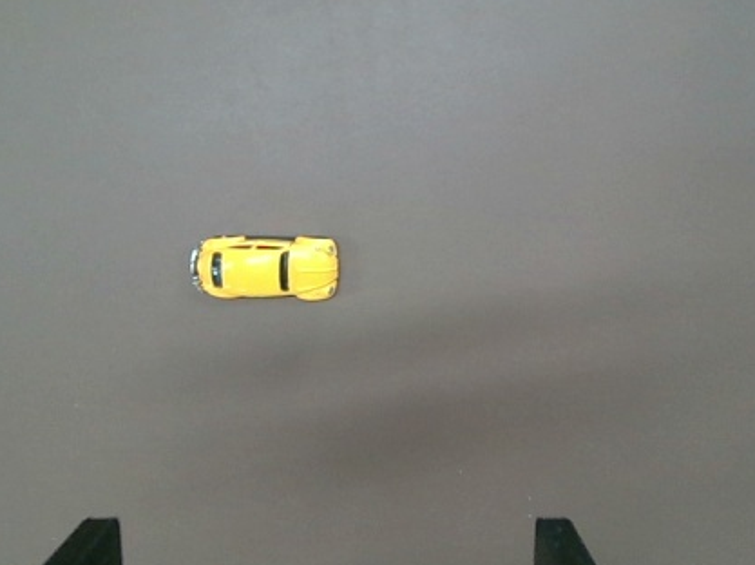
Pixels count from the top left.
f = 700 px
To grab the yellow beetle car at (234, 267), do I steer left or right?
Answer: Left.
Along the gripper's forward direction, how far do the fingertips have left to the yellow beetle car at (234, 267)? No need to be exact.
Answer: 35 cm.
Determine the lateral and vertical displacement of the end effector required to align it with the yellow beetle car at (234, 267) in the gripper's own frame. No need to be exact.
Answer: 9 cm left; 3 cm up.
